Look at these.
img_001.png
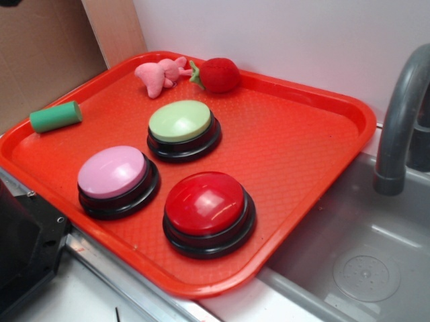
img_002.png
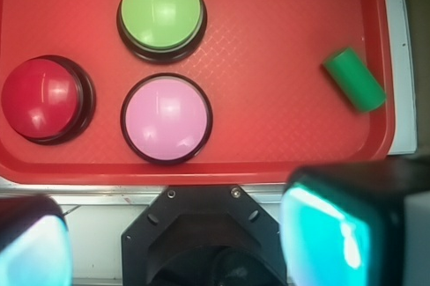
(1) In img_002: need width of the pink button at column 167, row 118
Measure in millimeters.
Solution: 79
